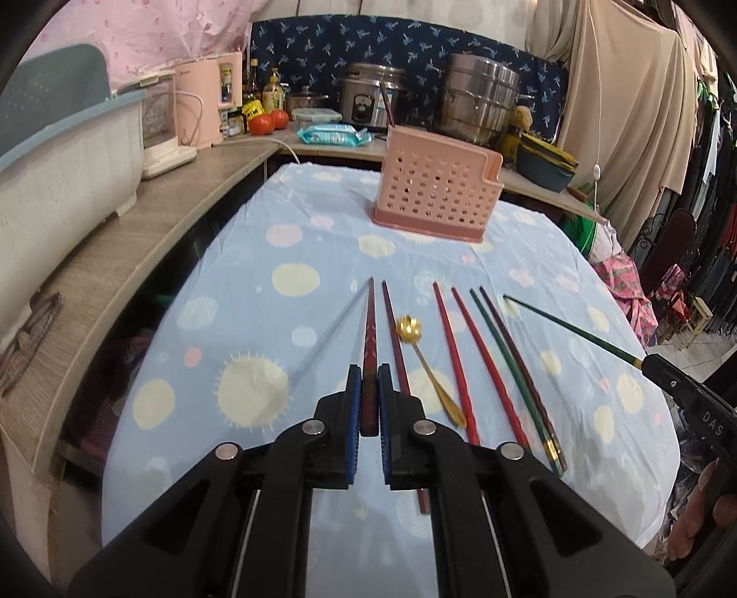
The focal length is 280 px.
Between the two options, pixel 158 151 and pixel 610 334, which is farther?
pixel 158 151

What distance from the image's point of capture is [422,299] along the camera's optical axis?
30.6cm

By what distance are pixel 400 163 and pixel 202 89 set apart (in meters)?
0.519

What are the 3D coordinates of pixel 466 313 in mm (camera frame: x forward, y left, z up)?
(297, -107, -17)

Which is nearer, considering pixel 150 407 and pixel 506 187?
pixel 150 407

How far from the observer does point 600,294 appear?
1.286 feet

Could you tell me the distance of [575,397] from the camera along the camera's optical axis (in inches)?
9.17

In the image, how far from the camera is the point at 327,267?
32.1cm

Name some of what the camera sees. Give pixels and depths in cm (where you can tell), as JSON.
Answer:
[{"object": "green chopstick", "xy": [517, 371], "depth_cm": 25.0}, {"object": "pink perforated utensil holder", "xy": [435, 189], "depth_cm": 37.1}, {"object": "pink kettle", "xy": [207, 106], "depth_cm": 46.8}, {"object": "maroon chopstick", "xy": [395, 345], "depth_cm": 25.5}, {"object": "dish rack", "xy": [60, 161]}, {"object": "wooden counter", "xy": [138, 239], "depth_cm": 24.7}]

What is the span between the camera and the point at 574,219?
0.857 m

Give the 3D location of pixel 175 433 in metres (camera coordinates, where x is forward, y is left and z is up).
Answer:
(0.160, 0.148, -0.103)

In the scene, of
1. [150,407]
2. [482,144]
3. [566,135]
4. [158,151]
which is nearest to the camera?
[150,407]

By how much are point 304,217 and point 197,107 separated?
1.431 ft

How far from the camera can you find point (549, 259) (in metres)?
0.442

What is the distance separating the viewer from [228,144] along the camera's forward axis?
0.549 m

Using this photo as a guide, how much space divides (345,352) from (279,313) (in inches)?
2.95

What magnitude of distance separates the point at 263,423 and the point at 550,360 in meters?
0.295

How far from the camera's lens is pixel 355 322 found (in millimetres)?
270
